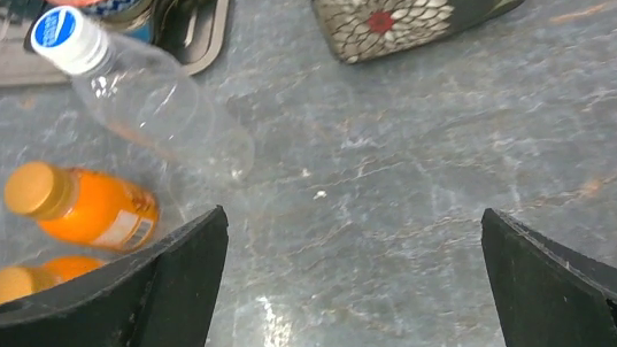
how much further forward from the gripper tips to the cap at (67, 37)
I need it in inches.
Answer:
The cap at (67, 37) is 4.6 inches ahead.
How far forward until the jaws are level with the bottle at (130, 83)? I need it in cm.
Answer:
Something like 13.1 centimeters.
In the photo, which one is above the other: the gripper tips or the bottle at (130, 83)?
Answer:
The bottle at (130, 83) appears above the gripper tips in the photo.
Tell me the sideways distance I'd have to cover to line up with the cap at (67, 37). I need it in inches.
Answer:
5.9 inches left.
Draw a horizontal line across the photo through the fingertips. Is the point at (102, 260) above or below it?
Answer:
In the photo, the point at (102, 260) is below the fingertips.
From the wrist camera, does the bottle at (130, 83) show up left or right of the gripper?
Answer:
Left.
